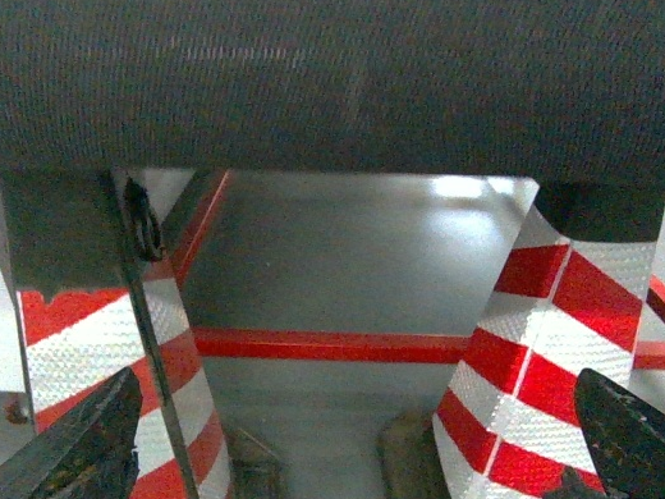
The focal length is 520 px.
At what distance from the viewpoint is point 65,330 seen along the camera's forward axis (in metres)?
0.45

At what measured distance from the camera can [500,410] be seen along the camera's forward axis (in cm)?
62.0

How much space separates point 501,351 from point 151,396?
1.330ft

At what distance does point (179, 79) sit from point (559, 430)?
2.080ft

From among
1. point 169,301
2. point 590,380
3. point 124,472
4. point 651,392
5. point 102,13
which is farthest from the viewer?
point 651,392

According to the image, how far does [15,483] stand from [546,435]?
0.66m

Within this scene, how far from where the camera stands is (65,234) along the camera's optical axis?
0.41 metres

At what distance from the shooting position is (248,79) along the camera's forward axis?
13.7 centimetres

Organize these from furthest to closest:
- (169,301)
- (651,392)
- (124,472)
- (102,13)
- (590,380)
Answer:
(651,392)
(169,301)
(102,13)
(590,380)
(124,472)

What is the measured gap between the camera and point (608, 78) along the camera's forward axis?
0.457 feet

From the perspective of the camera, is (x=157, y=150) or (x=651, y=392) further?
(x=651, y=392)

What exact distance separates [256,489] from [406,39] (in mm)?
762

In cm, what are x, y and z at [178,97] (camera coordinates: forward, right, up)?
(14.0, -4.1, 4.0)

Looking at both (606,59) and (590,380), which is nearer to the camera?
(590,380)

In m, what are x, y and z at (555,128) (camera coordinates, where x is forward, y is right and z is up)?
(0.147, 0.061, 0.033)

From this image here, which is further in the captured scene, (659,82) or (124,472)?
(659,82)

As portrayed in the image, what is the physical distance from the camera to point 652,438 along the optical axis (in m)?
0.08

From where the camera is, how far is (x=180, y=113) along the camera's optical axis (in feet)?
0.47

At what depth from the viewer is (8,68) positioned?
0.435 feet

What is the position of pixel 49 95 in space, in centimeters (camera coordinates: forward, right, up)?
(13.7, -7.5, 4.1)

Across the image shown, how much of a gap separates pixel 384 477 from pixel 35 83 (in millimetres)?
822

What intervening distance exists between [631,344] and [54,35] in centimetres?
62.6

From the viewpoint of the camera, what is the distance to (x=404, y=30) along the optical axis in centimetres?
12.9
